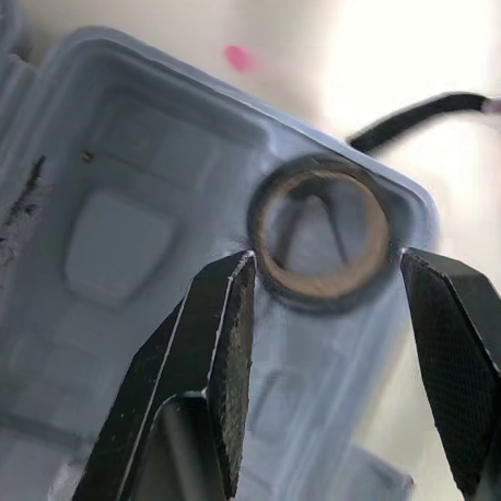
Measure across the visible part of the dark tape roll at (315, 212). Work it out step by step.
Actual size ≈ 4.7 cm
Endpoints: (302, 157), (340, 312)
Size in pixels = √((340 − 302)² + (312 − 157)²) = 160 px
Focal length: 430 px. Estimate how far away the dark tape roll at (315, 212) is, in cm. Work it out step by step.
Depth = focal length × actual size / size in pixels = 430 × 4.7 / 160 = 12.6 cm
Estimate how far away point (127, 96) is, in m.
0.123
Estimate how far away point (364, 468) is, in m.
0.125
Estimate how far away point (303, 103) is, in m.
0.139
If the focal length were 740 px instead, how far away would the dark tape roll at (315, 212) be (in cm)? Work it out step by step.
Depth = focal length × actual size / size in pixels = 740 × 4.7 / 160 = 21.7 cm
